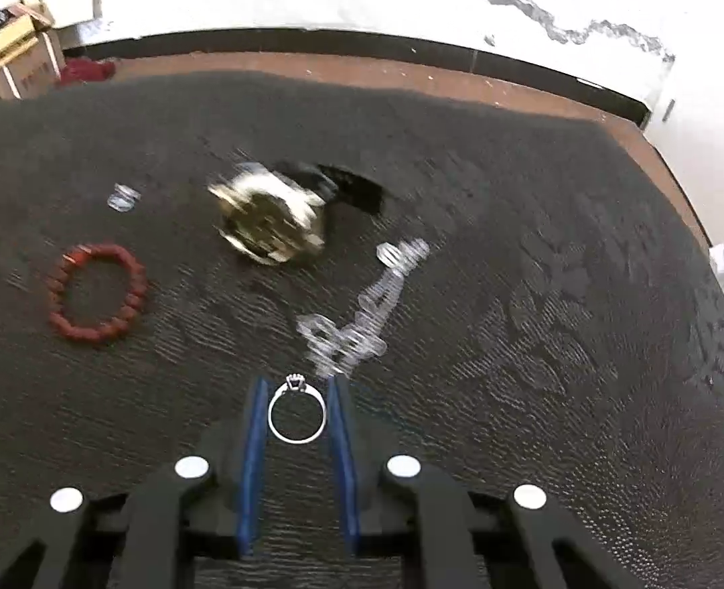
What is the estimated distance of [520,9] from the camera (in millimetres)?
1108

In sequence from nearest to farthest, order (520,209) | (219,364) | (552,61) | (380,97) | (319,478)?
(319,478) → (219,364) → (520,209) → (380,97) → (552,61)

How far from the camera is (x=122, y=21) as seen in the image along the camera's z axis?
3.762 ft

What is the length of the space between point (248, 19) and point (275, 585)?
158.4 cm

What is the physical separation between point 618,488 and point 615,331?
92 millimetres

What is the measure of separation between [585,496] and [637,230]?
21.1 cm

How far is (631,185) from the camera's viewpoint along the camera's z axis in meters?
0.30

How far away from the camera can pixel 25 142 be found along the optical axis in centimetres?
26.6

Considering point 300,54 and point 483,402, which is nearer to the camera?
point 483,402

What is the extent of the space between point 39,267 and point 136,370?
10.7 cm

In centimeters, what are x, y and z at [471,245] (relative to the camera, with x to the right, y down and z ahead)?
(6.4, -2.8, 23.4)

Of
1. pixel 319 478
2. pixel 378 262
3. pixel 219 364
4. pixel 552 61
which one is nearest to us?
pixel 319 478

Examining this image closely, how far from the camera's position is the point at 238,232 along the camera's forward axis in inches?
7.66

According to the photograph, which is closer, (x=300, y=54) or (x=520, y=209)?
(x=520, y=209)

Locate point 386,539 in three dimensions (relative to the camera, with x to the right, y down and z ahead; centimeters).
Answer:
(0.6, 4.3, 6.4)

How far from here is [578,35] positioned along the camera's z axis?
1136mm

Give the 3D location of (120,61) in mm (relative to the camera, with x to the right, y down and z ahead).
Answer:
(-949, -966, 1270)

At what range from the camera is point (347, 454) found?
0.280 feet

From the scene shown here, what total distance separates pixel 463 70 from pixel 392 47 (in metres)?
0.27

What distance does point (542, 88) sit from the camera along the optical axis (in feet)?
4.38

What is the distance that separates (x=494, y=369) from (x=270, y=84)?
29.5cm

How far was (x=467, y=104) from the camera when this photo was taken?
0.34m
